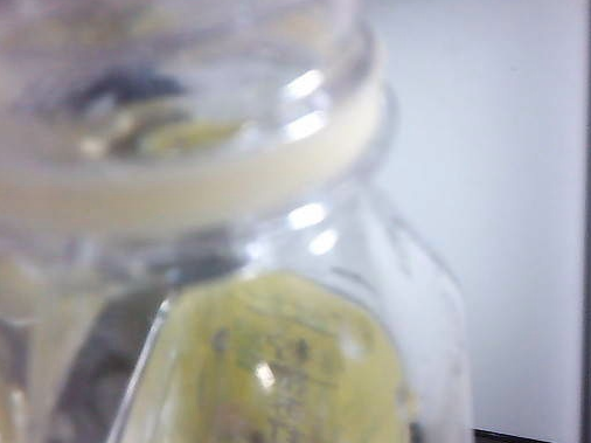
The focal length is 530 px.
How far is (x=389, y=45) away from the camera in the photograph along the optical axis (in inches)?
16.57

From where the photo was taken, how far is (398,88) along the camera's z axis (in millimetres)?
407

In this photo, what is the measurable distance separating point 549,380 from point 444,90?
221 millimetres

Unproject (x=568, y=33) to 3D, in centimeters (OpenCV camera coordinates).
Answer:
(21.7, -14.9, 41.8)

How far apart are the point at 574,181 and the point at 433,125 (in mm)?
107

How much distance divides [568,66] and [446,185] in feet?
0.46

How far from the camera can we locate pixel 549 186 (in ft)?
1.23

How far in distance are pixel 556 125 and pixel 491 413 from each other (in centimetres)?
21.5

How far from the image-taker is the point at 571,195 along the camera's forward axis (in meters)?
0.37

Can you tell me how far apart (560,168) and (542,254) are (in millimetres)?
68

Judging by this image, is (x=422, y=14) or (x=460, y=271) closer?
(x=460, y=271)

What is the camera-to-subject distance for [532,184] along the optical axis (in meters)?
0.38

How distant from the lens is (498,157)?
0.39 metres

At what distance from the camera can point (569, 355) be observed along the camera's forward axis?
33.2 cm

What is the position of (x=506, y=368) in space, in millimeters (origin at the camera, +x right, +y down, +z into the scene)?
(135, 94, 333)

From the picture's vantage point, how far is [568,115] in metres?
0.39

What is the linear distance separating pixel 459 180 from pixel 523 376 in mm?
141

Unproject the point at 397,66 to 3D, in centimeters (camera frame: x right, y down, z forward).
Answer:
(8.0, -12.1, 41.4)

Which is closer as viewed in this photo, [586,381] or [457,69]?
[586,381]

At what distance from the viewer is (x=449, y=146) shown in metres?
0.39

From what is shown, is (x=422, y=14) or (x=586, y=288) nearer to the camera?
(x=586, y=288)
